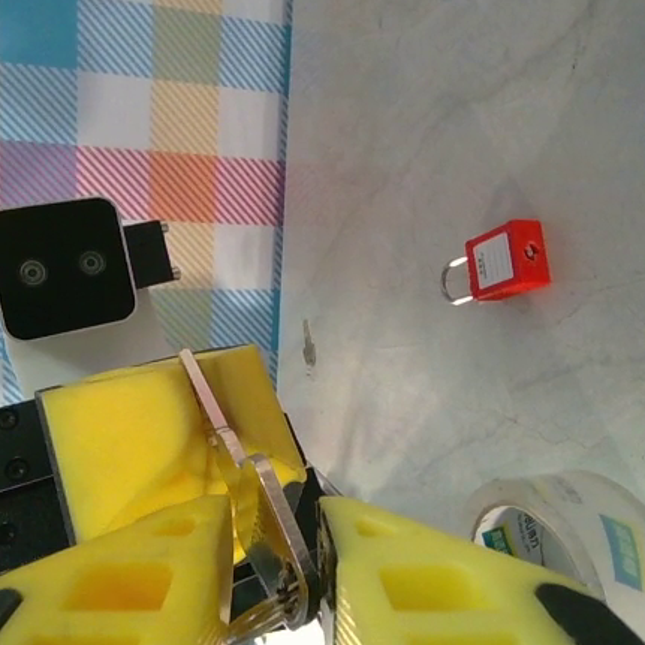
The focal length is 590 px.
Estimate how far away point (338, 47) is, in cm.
59.0
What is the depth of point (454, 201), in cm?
41.5
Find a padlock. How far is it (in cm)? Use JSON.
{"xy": [506, 261], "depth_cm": 33.6}
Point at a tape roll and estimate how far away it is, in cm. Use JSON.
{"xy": [579, 526], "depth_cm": 26.2}
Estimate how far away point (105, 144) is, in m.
0.724
